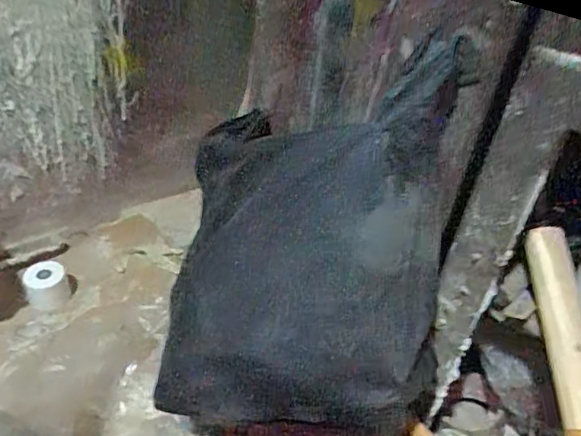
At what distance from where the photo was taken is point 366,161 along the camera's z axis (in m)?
0.473

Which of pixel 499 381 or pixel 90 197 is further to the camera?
pixel 90 197

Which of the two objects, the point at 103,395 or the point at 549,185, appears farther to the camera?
the point at 103,395

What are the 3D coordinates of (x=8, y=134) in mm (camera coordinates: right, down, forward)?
(-457, -135, 853)

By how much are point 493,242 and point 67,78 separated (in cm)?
70.4

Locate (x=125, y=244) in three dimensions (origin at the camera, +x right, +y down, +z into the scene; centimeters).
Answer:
(-31.0, 4.9, 98.4)

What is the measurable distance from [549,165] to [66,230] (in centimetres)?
83.3

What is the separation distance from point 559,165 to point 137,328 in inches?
23.94

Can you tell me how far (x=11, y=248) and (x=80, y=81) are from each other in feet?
1.048

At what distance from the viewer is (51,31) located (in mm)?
813

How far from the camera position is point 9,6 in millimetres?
761

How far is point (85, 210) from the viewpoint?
98.8 cm

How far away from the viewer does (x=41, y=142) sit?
0.885 m

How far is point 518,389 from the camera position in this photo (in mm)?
604

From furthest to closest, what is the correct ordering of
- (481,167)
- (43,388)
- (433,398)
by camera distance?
1. (43,388)
2. (433,398)
3. (481,167)

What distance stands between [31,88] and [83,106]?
8.9 centimetres

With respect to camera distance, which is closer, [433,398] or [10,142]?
[433,398]

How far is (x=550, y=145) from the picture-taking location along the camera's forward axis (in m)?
0.419

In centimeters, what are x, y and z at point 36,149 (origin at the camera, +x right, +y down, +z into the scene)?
(-42.7, -11.6, 88.6)

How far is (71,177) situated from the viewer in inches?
37.66

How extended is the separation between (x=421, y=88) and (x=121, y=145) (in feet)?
2.314

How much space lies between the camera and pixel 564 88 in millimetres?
405

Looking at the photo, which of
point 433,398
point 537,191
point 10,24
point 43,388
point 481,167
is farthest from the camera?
point 10,24
